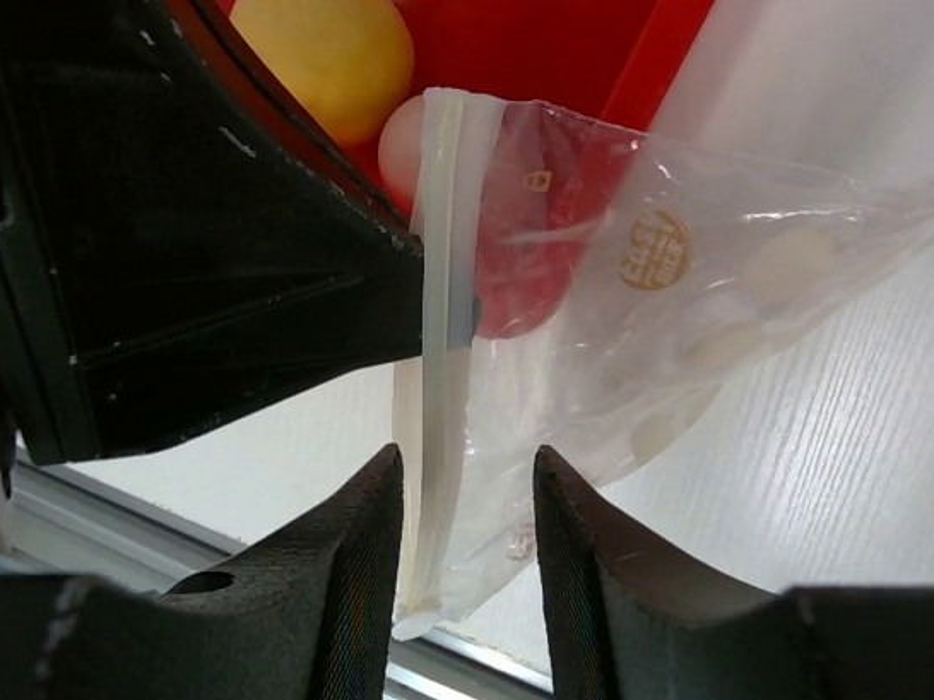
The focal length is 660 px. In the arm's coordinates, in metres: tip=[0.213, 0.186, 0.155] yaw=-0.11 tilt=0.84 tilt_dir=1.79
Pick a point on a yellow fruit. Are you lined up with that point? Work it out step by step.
Yellow fruit: pixel (341, 55)
Spot straight below the gripper: (568, 401)
Gap right in the image ≈ -0.072 m
Gap up in the image ≈ 0.128 m
Image right, in the arm's axes = (cos(yaw), sin(yaw)) = (cos(-0.11), sin(-0.11)) = (0.994, -0.110)
Image up, in the arm's axes = (-sin(yaw), cos(yaw)) = (0.110, 0.994)
Move = gap right × image right + gap up × image up = -0.072 × (0.994, -0.110) + 0.128 × (0.110, 0.994) = (-0.057, 0.135) m
Target = tip + move = (0.213, 0.186) + (-0.057, 0.135) = (0.156, 0.321) m
Length of the move = √((-0.057)² + 0.135²) = 0.147 m
Lined up (within 0.02 m)? 0.147 ≥ 0.02, so no
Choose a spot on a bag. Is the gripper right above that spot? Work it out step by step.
Bag: pixel (614, 266)
Spot straight below the gripper: (568, 401)
Gap right in the image ≈ 0.018 m
Gap up in the image ≈ 0.054 m
Image right, in the arm's axes = (cos(yaw), sin(yaw)) = (cos(-0.11), sin(-0.11)) = (0.994, -0.110)
Image up, in the arm's axes = (-sin(yaw), cos(yaw)) = (0.110, 0.994)
Move = gap right × image right + gap up × image up = 0.018 × (0.994, -0.110) + 0.054 × (0.110, 0.994) = (0.024, 0.052) m
Target = tip + move = (0.213, 0.186) + (0.024, 0.052) = (0.237, 0.238) m
Length of the move = √(0.024² + 0.052²) = 0.057 m
Lined up (within 0.02 m)? 0.057 ≥ 0.02, so no
